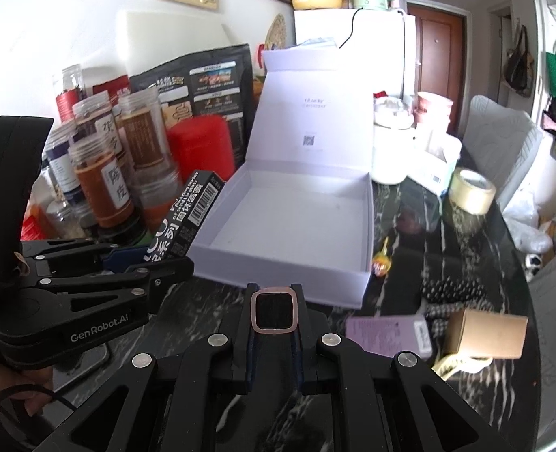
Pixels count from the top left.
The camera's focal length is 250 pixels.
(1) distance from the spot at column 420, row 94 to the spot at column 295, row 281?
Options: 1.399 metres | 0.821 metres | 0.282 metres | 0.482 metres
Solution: 0.482 metres
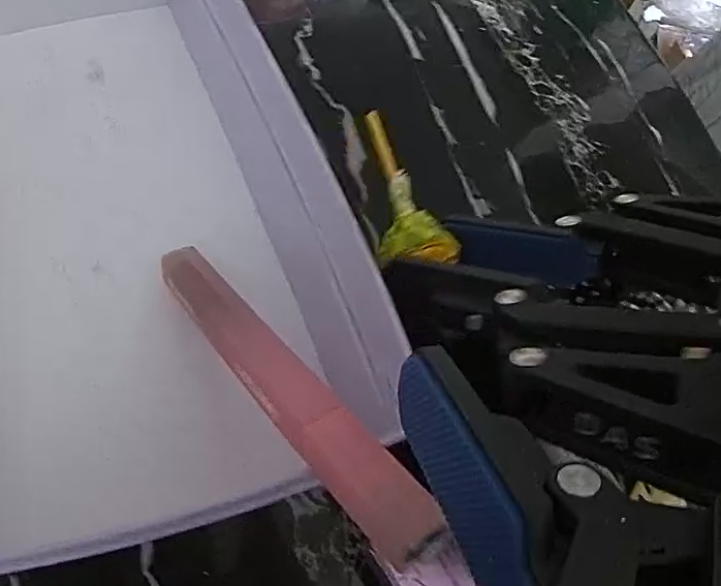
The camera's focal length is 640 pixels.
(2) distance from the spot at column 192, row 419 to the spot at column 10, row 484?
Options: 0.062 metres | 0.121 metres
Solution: 0.062 metres
